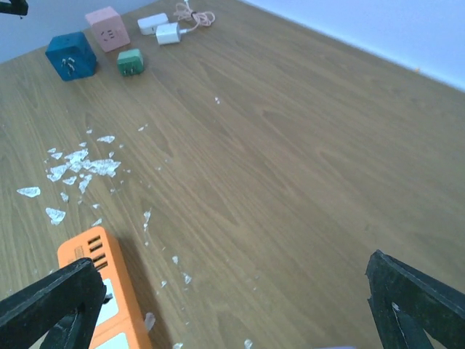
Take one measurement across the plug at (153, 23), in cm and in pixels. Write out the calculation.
Actual span ≈ 6.3 cm
Opposite edges: (139, 28), (167, 20)
Apparent span = √((167 − 139)² + (28 − 20)²) = 29 px
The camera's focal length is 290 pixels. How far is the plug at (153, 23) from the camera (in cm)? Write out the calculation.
Depth = focal length × actual span ÷ apparent span = 290 × 6.3 ÷ 29 = 63.0 cm
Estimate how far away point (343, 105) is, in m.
0.405
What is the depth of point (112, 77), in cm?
52.4
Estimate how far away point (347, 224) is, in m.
0.292
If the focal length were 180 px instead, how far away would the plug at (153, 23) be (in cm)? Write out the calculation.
Depth = focal length × actual span ÷ apparent span = 180 × 6.3 ÷ 29 = 39.1 cm
